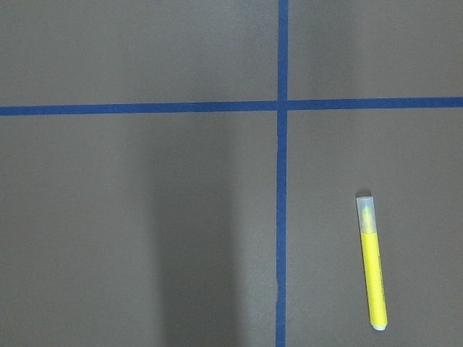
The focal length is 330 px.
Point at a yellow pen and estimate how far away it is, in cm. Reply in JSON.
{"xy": [365, 205], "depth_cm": 33.1}
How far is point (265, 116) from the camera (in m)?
0.346
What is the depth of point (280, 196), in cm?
34.8
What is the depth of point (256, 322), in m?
0.357
